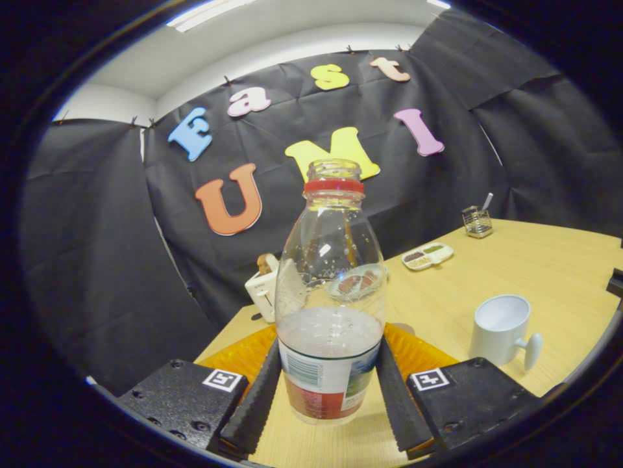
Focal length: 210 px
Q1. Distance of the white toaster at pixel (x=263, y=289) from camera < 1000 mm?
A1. Yes.

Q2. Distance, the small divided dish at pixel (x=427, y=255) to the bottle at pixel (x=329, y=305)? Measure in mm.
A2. I'd say 658 mm.

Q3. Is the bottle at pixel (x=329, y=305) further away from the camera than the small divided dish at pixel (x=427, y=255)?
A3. No.

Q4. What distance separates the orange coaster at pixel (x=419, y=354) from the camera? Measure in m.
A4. Estimated at 0.081 m.

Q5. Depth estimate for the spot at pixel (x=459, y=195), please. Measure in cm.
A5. It's about 82.0 cm away.

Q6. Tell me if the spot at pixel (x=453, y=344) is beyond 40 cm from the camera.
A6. No.

